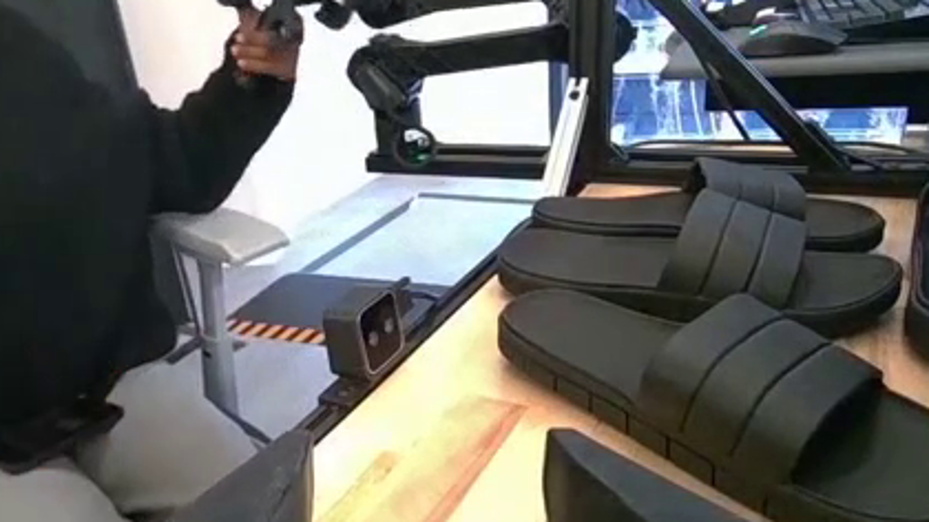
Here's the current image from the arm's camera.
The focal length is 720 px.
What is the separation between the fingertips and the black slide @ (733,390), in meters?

0.251 meters

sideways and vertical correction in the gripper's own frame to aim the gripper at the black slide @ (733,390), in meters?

0.149 meters to the right / 0.075 meters down

